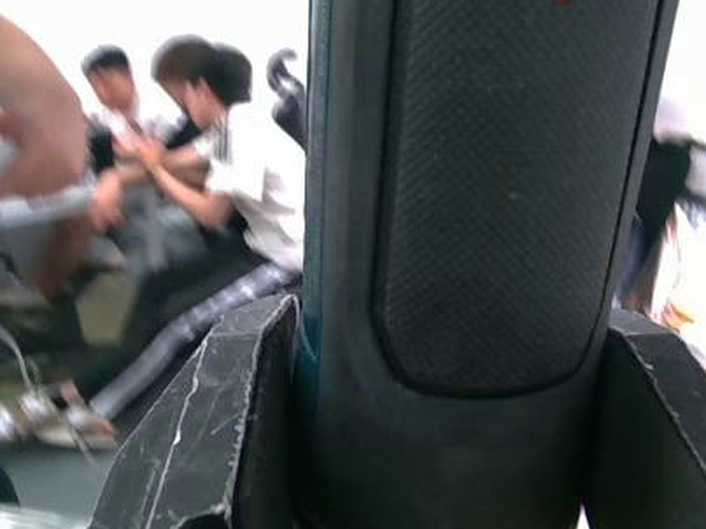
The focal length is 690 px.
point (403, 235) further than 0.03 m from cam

Yes

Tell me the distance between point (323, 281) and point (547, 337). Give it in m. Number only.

0.023

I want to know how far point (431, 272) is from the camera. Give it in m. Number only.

0.064

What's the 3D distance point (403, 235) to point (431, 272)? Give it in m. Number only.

0.004

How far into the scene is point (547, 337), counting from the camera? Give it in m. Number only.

0.068

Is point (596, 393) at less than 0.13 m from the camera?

Yes

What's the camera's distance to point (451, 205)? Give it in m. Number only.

0.061

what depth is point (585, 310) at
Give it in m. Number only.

0.069

